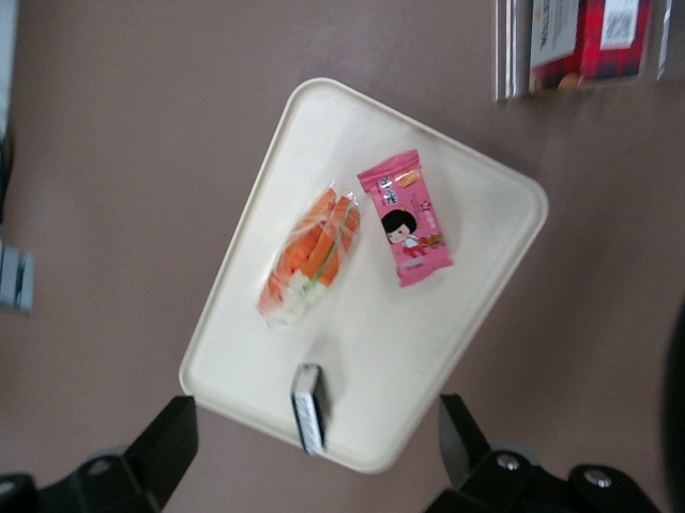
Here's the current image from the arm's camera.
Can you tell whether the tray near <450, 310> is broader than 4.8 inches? Yep.
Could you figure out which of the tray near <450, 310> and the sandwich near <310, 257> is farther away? The tray.
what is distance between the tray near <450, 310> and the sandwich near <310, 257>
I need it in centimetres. 18.5 centimetres.
